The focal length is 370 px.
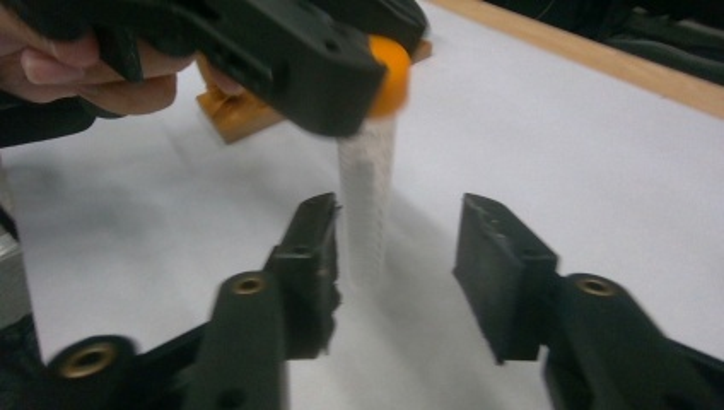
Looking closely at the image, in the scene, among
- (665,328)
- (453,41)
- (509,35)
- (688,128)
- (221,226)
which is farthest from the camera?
(509,35)

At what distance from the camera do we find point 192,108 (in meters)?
0.359

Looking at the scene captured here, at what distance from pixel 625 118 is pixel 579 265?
17.4 centimetres

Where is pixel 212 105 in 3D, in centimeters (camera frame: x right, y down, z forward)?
(-13.4, -9.1, 33.5)

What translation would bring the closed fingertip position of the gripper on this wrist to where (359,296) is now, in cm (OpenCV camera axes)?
(-1.0, 4.7, 11.1)

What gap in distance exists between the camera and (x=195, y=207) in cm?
27.6

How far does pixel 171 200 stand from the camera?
0.281m

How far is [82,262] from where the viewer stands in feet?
0.815

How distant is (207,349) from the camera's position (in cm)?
5.8

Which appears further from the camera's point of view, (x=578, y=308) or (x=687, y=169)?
(x=687, y=169)

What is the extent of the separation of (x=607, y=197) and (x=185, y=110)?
370 mm

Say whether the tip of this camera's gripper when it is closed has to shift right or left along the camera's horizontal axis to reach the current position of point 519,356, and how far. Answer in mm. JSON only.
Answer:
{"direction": "right", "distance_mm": 27}

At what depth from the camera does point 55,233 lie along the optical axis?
0.871 feet

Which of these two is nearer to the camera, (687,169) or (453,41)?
(687,169)

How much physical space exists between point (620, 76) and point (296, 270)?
1.521ft

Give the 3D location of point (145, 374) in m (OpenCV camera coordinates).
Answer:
(-0.037, 0.029, 0.064)

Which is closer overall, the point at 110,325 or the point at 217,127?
the point at 110,325

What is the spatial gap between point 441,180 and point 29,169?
0.343m

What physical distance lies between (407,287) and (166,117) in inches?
11.11

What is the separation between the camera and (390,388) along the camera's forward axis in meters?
0.189

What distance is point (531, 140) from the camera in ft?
1.009

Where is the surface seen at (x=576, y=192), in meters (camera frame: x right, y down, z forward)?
(0.158, -0.010, 0.270)

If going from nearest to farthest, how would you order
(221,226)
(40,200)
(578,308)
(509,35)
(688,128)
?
(578,308) → (221,226) → (40,200) → (688,128) → (509,35)

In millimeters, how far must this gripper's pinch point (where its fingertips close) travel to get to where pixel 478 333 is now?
126

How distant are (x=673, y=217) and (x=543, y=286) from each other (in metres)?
0.249

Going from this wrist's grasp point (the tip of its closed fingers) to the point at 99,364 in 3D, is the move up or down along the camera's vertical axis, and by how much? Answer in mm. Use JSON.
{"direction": "down", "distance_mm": 17}

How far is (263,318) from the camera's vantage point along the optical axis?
0.210ft
